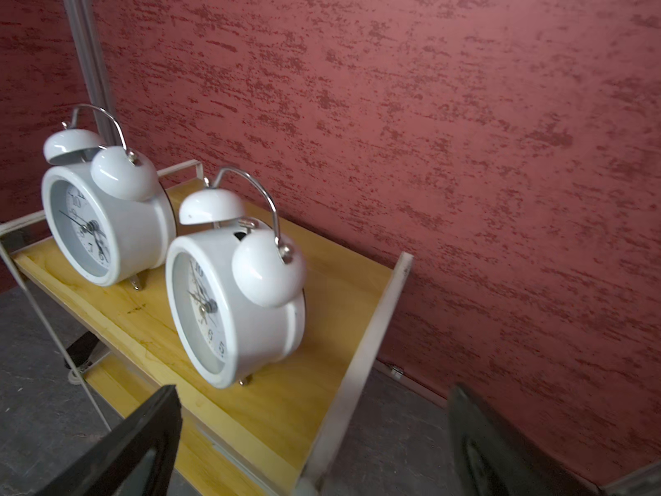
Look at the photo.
Going by depth from the camera, is the point at (x=228, y=346) the nearer one relative to the point at (x=553, y=194)?
a) No b) Yes
b
For the log: distance between the point at (x=374, y=170) and the point at (x=228, y=346)?
a) 544 millimetres b) 359 millimetres
b
The point at (x=11, y=104) is how far from the camera?
a) 481 millimetres b) 106 millimetres c) 226 millimetres d) 1025 millimetres
a
Say whether the point at (x=374, y=170) is located less than 600 millimetres from the camera that shot this.
a) Yes b) No
a
Say how far the point at (x=451, y=332) is from the point at (x=105, y=461).
a) 115 millimetres b) 249 millimetres c) 535 millimetres
c
How far is the point at (x=105, y=461) from where the picture was taken?
a) 92 millimetres b) 138 millimetres c) 61 millimetres
c
